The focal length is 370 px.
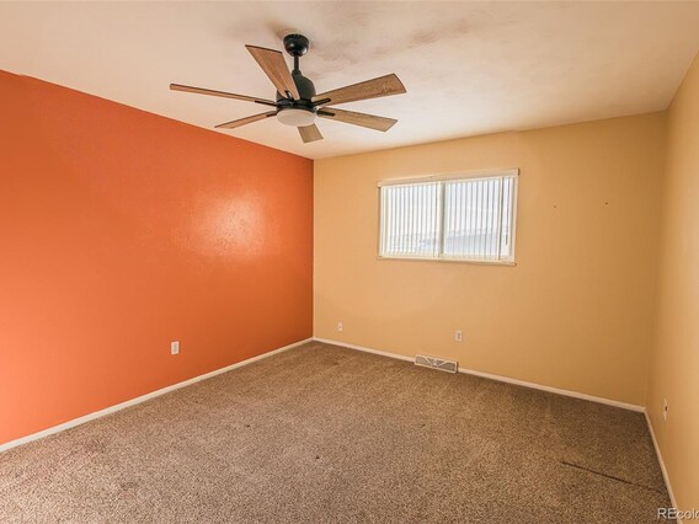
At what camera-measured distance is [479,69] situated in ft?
7.52

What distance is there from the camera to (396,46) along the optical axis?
2.02 metres

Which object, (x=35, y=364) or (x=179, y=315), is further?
(x=179, y=315)

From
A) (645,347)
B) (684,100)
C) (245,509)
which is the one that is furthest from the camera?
(645,347)

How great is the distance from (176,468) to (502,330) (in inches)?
121

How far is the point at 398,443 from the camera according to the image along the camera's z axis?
101 inches

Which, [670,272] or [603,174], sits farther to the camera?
[603,174]

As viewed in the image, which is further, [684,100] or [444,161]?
[444,161]

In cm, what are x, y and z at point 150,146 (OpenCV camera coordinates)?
(-171, -99, 312)

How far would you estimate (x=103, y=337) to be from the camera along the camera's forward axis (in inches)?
114

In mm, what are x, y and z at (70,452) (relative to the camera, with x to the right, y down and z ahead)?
(-1835, 1251, 2379)

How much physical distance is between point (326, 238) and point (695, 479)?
3.98 metres

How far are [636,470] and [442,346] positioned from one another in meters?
1.99

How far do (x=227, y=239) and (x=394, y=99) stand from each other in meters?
2.20

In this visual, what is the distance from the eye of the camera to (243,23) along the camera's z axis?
1.80 m

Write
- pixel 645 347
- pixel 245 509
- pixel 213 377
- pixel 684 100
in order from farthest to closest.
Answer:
pixel 213 377
pixel 645 347
pixel 684 100
pixel 245 509

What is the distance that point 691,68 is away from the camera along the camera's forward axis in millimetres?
2188

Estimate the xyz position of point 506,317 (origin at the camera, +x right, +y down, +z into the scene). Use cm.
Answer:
(158, 56, 372)

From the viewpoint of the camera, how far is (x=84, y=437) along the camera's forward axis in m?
2.56

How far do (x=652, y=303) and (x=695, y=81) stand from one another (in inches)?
68.6

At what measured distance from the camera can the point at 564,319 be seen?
342 cm

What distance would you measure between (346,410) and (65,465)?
1.92 metres

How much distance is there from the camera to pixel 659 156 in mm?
2967
